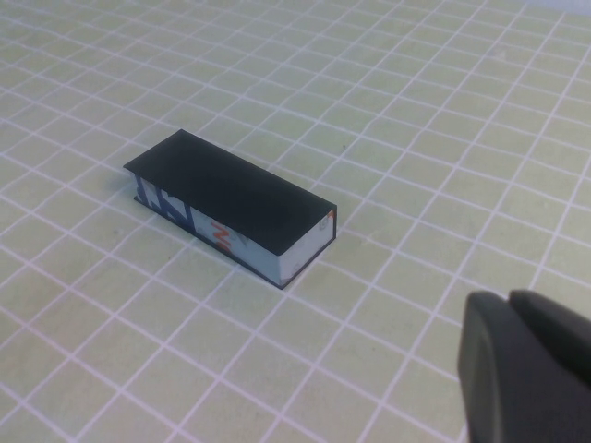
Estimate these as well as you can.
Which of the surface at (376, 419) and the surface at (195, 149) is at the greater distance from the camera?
the surface at (195, 149)
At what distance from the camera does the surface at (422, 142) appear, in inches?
20.7 inches
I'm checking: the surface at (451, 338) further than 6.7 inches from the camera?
yes
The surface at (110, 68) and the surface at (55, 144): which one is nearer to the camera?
the surface at (55, 144)
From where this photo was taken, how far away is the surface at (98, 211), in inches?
18.8 inches
